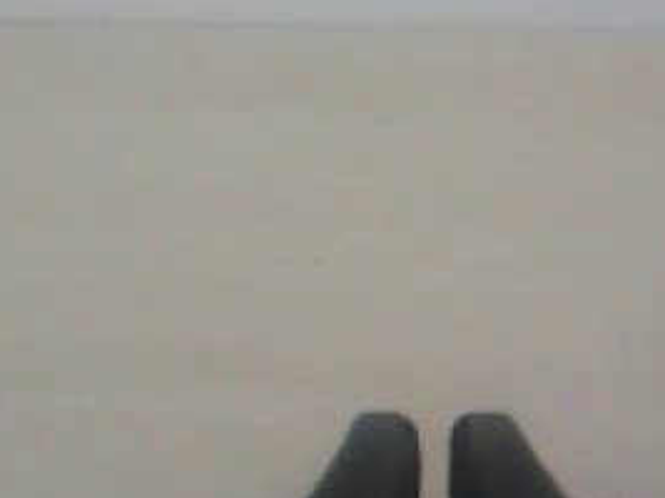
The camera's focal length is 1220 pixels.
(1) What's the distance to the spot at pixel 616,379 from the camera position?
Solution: 0.422 m
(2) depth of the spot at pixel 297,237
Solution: 0.508 m
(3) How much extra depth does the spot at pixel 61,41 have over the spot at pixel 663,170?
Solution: 0.145 m
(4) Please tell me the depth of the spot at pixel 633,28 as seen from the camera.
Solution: 0.671 m
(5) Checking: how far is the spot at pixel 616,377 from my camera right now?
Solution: 0.423 m
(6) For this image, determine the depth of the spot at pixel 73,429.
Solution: 0.417 m
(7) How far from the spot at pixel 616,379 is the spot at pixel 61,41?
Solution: 0.394 m
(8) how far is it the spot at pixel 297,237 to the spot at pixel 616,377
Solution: 0.150 m
